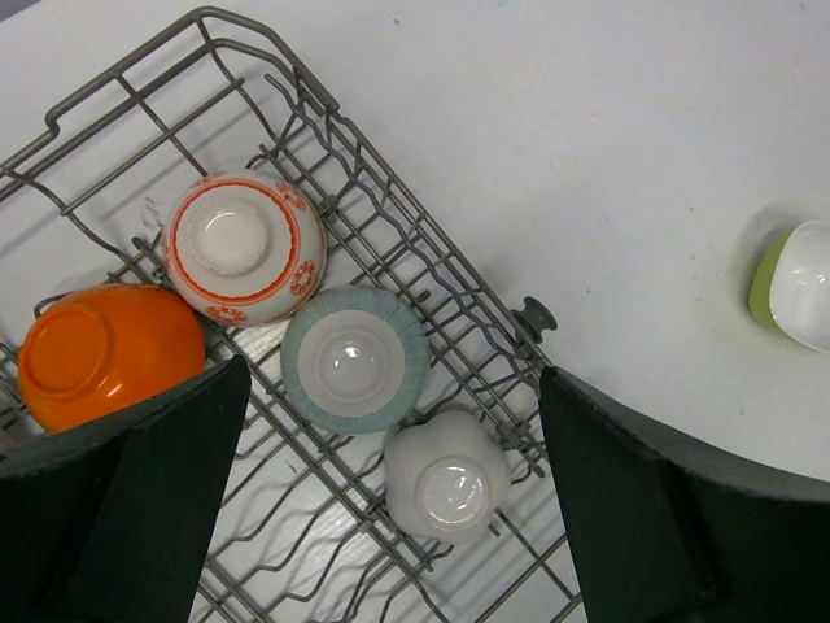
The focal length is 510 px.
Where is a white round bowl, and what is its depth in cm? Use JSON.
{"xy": [243, 240], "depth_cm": 31.4}
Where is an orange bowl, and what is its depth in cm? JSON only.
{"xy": [110, 347], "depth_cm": 29.5}
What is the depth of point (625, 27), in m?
0.44
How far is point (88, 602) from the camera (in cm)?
7.9
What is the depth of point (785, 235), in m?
0.45
